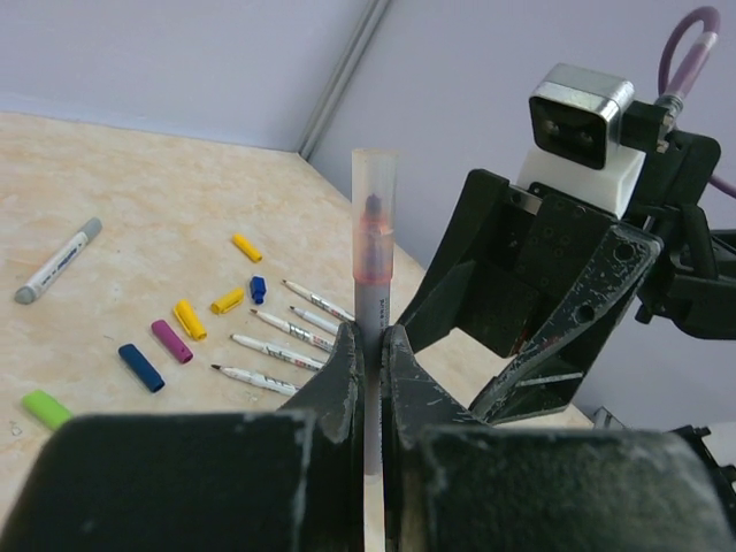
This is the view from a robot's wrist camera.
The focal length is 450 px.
[request] What's the distance to the surface at <52, 29> from the camera position?
[reply] 502 mm.
[request] how about the surface at <399, 349>, is it farther than 200 mm from the camera
[reply] no
[request] Tell me which of the surface at <54, 415> and the surface at <104, 345> is more distant from the lens.
[reply] The surface at <104, 345> is further away.
